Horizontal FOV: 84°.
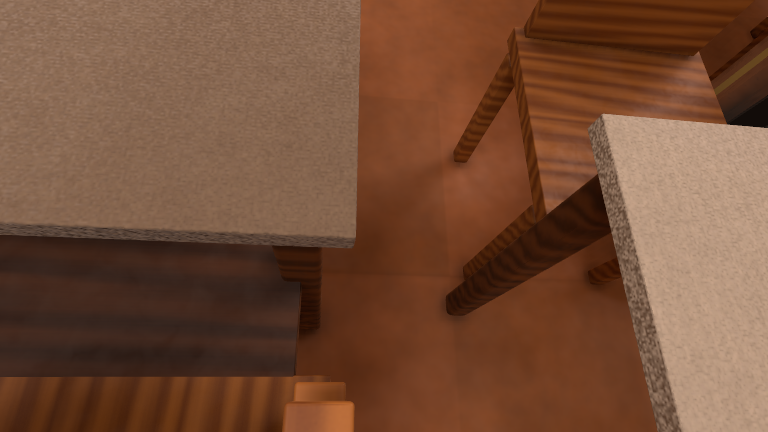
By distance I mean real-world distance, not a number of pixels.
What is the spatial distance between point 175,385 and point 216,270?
159mm

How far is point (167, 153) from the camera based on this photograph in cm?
37.9

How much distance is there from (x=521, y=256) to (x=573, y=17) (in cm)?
50.9

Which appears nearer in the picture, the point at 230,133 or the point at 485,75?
the point at 230,133

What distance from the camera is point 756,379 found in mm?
373

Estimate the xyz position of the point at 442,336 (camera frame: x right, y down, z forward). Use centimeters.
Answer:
(15.4, 31.8, 111.8)

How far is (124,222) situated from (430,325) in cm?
89.2

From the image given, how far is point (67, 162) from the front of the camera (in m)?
0.362

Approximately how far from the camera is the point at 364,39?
4.869 ft

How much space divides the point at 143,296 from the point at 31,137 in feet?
0.953

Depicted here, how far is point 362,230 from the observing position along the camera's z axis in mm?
1203

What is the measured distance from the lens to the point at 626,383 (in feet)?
3.734

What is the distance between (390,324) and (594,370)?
22.22 inches

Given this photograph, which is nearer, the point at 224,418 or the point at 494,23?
the point at 224,418

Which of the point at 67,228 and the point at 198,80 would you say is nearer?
the point at 67,228

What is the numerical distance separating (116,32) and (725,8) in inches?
41.28

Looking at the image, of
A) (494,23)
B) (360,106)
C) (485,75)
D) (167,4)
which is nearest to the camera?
(167,4)

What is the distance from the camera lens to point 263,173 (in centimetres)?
38.4

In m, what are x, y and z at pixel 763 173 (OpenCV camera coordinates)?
(0.420, -0.047, 0.469)

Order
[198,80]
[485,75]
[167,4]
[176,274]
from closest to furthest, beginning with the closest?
[198,80] → [167,4] → [176,274] → [485,75]

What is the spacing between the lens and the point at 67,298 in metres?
0.578

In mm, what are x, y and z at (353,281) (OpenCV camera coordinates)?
(-82, 176, 1142)

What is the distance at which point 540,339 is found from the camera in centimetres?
115.2
